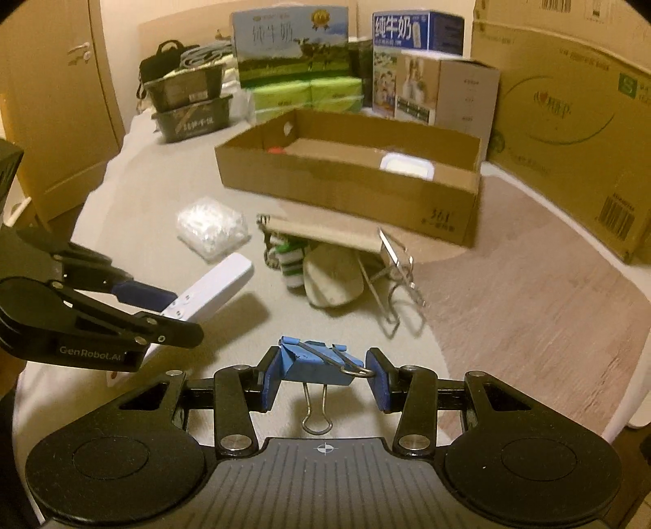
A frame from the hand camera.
Tell me if the spot at (431, 316) is farther away than the spot at (83, 258). Write 1 for yes and 0 for no.

1

Compute the norm of the vector from the spot at (373, 42) to the spot at (72, 388).

83.5 cm.

Of the two, the spot at (72, 388) and the spot at (405, 192), which one is farther back?

The spot at (405, 192).

Which sits closer to the camera, the spot at (373, 42) or the spot at (341, 407), in this frame?

The spot at (341, 407).

For this image, determine the depth of the spot at (521, 324).

22.5 cm.

Based on this photo, what's the distance between the spot at (341, 407) and the spot at (405, 192)?

21.2 cm.

Estimate the real-world distance between the spot at (431, 316) and the spot at (521, 324).

8.6 cm.

